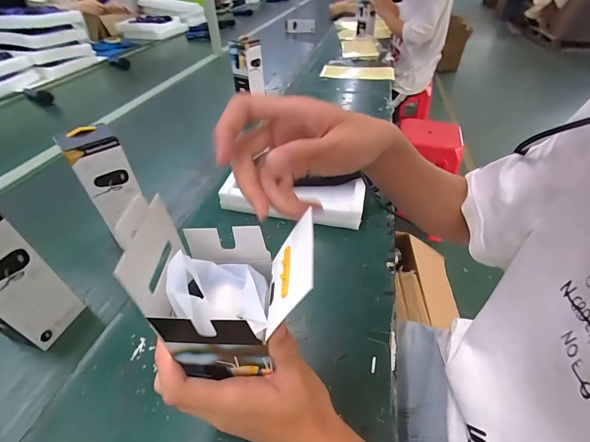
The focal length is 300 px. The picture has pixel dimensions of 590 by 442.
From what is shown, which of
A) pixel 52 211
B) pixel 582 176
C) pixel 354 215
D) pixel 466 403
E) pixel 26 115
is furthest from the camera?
pixel 26 115

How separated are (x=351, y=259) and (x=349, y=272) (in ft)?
0.09

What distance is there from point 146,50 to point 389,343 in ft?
7.57

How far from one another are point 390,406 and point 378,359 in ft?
0.18

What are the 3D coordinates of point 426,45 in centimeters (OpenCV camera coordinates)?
(76.0, -102.2, 173.4)

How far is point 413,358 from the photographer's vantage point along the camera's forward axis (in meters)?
0.50

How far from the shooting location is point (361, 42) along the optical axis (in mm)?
1655

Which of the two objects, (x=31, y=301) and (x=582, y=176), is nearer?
(x=582, y=176)

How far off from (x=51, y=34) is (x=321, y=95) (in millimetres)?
1522

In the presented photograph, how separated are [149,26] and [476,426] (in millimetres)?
2754

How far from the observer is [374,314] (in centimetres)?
43.8

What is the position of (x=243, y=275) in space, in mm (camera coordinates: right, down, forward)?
(-40, 43, 234)

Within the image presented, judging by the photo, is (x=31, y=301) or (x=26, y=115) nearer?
(x=31, y=301)

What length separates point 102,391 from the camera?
0.37 meters

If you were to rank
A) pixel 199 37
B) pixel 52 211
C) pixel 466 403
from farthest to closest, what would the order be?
pixel 199 37 → pixel 52 211 → pixel 466 403

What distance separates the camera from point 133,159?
5.357ft

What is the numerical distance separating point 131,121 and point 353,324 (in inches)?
57.28

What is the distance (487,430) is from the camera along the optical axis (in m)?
0.32

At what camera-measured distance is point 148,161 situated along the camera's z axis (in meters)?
1.70

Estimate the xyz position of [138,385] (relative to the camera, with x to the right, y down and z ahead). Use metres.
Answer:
(-0.196, 0.207, 0.374)

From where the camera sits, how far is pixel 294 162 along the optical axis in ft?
0.68

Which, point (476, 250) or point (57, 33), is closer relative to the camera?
point (476, 250)

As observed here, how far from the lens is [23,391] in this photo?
380mm
